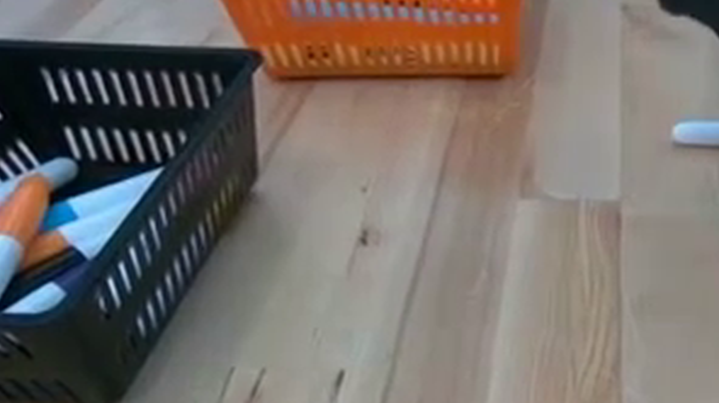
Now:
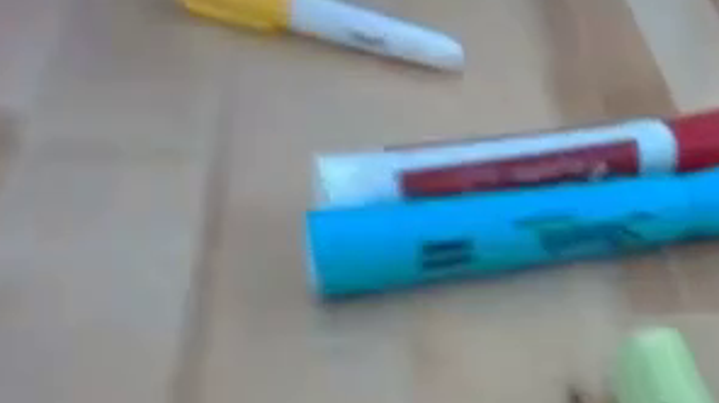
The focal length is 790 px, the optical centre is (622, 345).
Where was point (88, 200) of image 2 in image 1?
[673, 256]
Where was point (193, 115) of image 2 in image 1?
[710, 204]
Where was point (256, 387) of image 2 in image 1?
out of view
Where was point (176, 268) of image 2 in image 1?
out of view
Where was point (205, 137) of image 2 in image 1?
out of view
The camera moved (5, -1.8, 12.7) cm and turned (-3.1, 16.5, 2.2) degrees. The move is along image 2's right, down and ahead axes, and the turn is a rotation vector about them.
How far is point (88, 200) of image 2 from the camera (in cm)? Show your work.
Same point in image 1: (673, 256)
Lens distortion: small
Without the rotation = (673, 256) rotated by (3.1, -16.5, -2.2) degrees = (437, 212)
Disparity in x = 437 − 88 = 349 px
Pixels from centre = 437 − 622 = -185 px
Depth = (focal length × move right − pixels from centre × move ahead) ÷ disparity = (790 × 5 − (-185) × 12.7) ÷ 349 = (3950 − (-2349.5)) ÷ 349 = 6299.5 ÷ 349 = 18.1 cm
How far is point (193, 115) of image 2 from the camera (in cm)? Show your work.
Same point in image 1: (710, 204)
Lens distortion: small
Without the rotation = (710, 204) rotated by (3.1, -16.5, -2.2) degrees = (474, 158)
Disparity in x = 474 − 193 = 281 px
Pixels from centre = 474 − 622 = -148 px
Depth = (focal length × move right − pixels from centre × move ahead) ÷ disparity = (790 × 5 − (-148) × 12.7) ÷ 281 = (3950 − (-1879.6)) ÷ 281 = 5829.6 ÷ 281 = 20.7 cm
